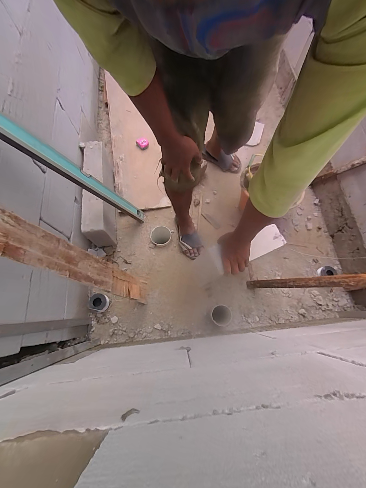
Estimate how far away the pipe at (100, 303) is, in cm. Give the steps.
Edges: (88, 303), (110, 303)
Actual span ≈ 10.6 cm
Span in pixels = 110 - 88 = 22 px
Focal length ≈ 200 px
Depth = focal length · actual span / span in pixels = 200 · 10.6 / 22 = 96.4 cm
